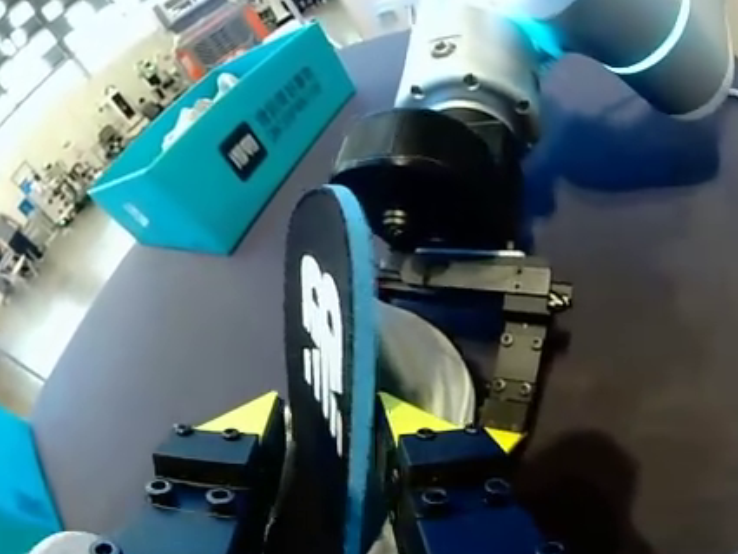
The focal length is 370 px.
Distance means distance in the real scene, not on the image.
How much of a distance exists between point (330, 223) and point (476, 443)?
0.066 m

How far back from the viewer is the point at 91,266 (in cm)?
327.7

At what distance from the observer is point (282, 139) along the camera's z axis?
0.444 meters

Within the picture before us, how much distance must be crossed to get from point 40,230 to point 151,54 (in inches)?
155.48

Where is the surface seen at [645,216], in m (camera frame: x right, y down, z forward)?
(0.208, -0.041, 0.215)

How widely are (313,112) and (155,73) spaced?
728.4 cm

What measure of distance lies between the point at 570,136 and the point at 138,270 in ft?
2.001

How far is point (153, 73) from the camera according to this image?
17.585 ft

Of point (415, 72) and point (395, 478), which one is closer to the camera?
point (395, 478)

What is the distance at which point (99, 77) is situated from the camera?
4.659 metres

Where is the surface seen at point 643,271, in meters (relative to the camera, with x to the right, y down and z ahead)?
(0.184, 0.000, 0.195)

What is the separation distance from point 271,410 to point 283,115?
43.1cm

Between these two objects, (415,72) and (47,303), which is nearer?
(415,72)

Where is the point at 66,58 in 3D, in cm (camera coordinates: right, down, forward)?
(-528.9, -387.3, 396.3)

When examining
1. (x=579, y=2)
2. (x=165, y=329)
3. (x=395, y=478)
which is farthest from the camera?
(x=165, y=329)

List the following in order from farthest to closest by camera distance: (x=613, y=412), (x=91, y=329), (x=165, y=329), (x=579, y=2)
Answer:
(x=91, y=329) → (x=165, y=329) → (x=613, y=412) → (x=579, y=2)

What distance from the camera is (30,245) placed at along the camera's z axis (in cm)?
434.8

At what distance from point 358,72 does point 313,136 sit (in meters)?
0.239

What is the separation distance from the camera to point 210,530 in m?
0.055

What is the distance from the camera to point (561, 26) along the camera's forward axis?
15.6 centimetres

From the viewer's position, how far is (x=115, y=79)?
489.0cm

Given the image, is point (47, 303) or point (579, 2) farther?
point (47, 303)

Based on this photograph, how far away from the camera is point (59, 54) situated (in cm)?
382.0
